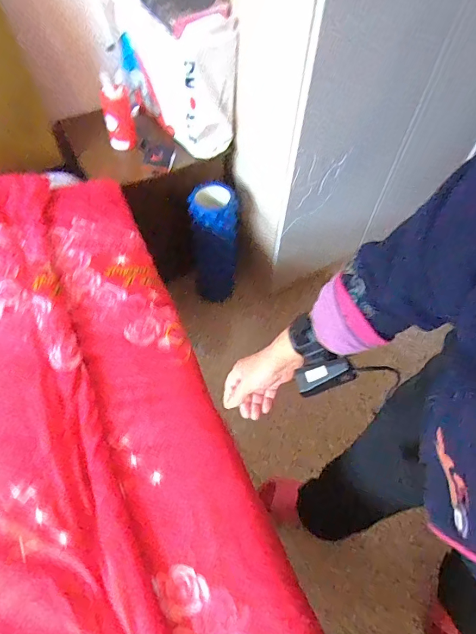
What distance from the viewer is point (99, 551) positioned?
1.772 ft

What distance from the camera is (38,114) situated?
3.272ft

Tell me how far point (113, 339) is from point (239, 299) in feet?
2.60

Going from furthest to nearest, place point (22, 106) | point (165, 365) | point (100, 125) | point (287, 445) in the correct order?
1. point (287, 445)
2. point (100, 125)
3. point (22, 106)
4. point (165, 365)

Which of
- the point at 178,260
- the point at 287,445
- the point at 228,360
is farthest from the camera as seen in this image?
the point at 228,360

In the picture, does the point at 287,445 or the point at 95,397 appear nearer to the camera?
the point at 95,397

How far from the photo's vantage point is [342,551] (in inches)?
43.06

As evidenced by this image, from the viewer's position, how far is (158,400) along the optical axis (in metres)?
0.68

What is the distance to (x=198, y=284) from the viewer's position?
1444mm

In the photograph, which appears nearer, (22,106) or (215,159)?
(22,106)

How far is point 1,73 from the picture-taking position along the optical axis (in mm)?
903

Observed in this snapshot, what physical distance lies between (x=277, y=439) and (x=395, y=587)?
47.0 cm

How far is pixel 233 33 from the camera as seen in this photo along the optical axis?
37.33 inches

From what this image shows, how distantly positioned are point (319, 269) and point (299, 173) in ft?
1.46

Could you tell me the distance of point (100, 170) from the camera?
114.1 cm

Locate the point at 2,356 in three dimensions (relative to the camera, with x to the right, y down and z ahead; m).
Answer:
(-0.388, 0.066, 0.670)

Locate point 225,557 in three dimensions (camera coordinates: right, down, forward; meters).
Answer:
(-0.018, 0.332, 0.559)

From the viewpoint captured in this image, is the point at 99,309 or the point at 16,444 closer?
the point at 16,444

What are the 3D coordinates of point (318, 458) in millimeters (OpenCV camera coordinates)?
(239, 422, 1203)

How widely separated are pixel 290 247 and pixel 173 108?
0.54m

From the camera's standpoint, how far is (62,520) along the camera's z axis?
0.55m

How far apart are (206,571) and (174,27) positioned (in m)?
1.07

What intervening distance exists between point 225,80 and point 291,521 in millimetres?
1178
